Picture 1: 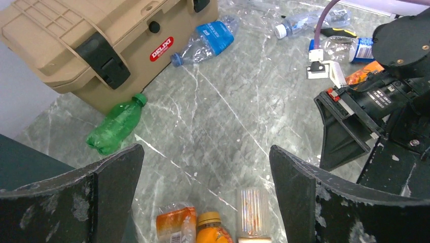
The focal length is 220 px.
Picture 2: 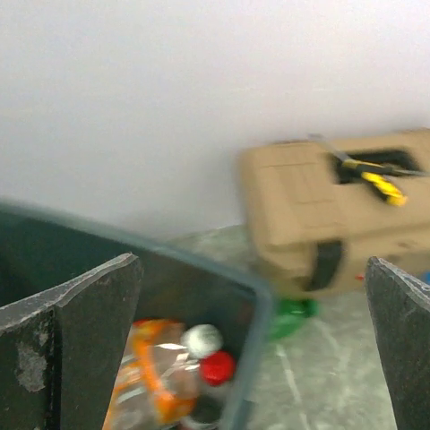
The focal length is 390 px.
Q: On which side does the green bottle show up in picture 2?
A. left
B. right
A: B
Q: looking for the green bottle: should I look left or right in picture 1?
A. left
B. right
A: A
